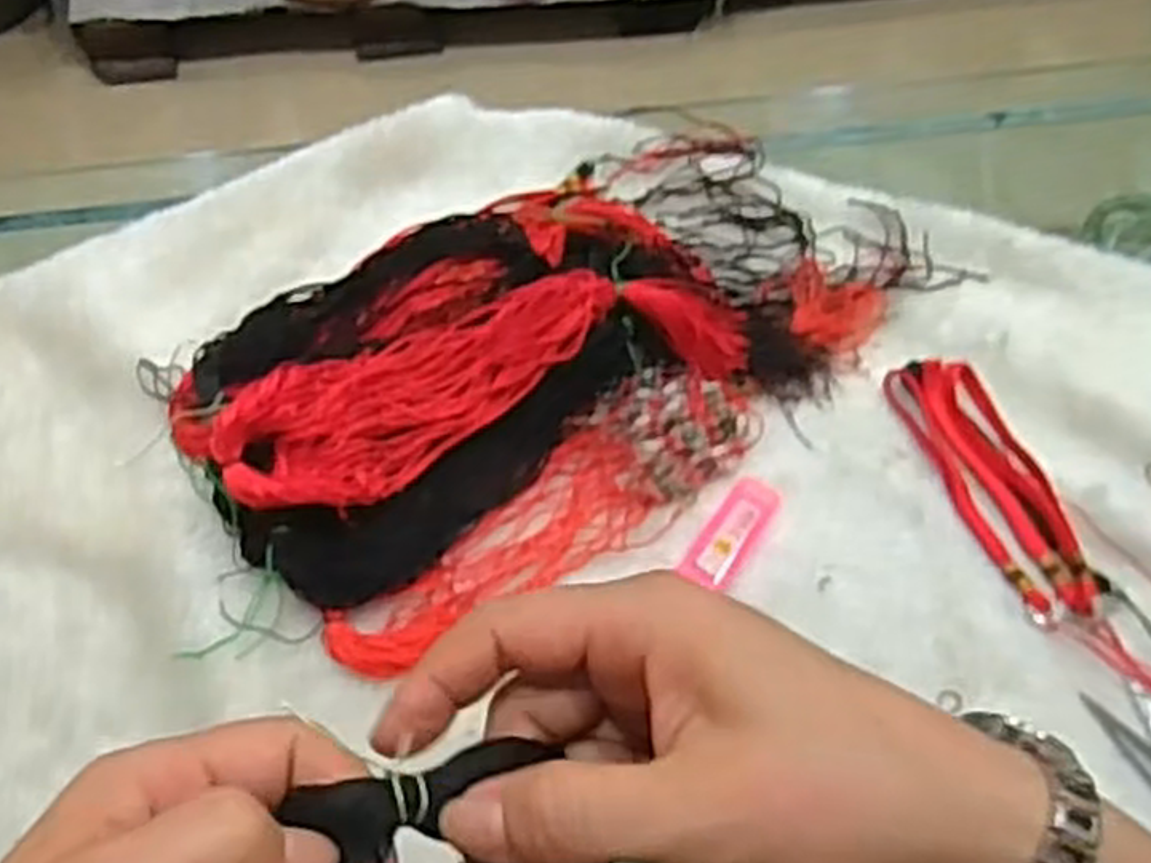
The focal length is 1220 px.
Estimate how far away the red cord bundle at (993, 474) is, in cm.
58.7
